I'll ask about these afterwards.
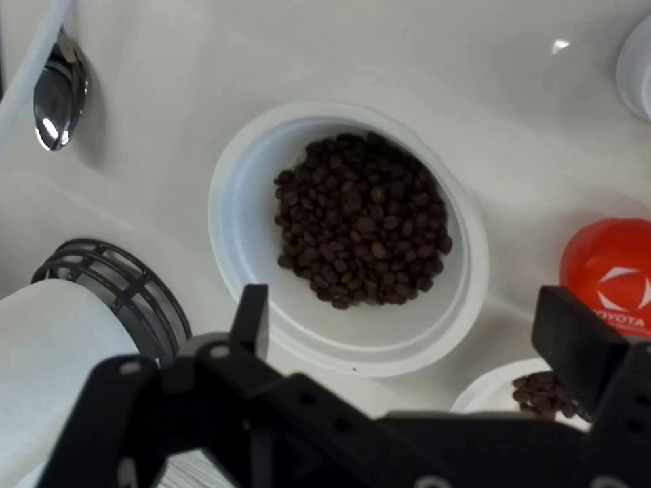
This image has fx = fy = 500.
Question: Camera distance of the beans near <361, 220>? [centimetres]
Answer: about 27.5 cm

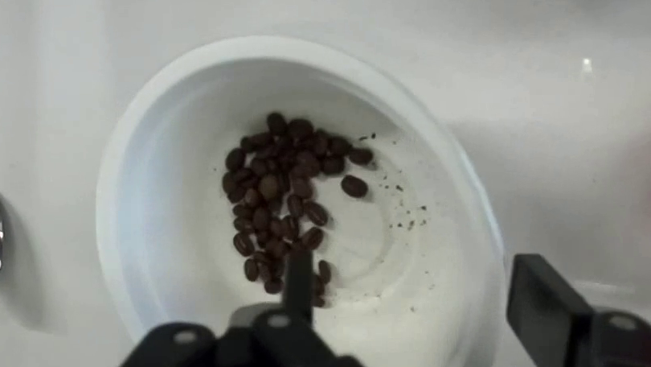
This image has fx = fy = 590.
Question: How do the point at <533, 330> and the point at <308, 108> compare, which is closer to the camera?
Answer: the point at <533, 330>

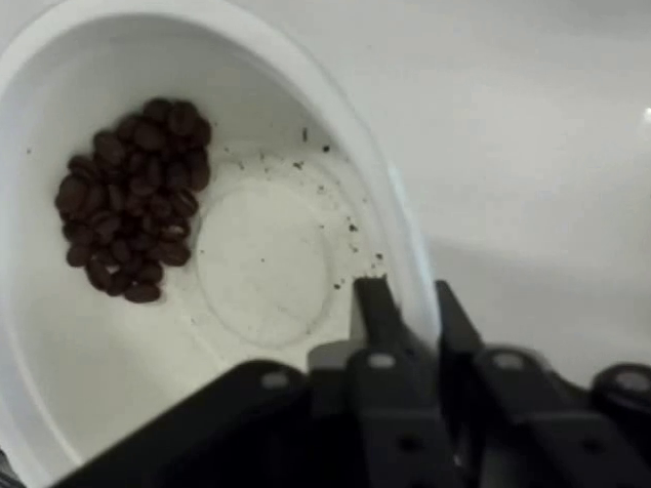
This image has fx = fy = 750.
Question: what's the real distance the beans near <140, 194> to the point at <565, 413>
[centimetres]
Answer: about 13.3 cm

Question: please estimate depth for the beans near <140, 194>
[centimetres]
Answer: about 20.4 cm

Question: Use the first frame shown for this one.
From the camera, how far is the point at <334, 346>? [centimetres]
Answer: about 29.5 cm

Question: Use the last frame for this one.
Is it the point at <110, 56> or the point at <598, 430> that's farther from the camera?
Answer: the point at <110, 56>

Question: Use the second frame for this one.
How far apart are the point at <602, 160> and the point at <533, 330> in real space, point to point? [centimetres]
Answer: about 8.0 cm

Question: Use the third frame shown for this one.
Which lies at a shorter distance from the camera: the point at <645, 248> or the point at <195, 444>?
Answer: the point at <195, 444>

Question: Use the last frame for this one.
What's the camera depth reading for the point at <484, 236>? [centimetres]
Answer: about 26.8 cm

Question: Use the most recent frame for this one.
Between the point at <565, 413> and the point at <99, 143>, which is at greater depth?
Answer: the point at <99, 143>

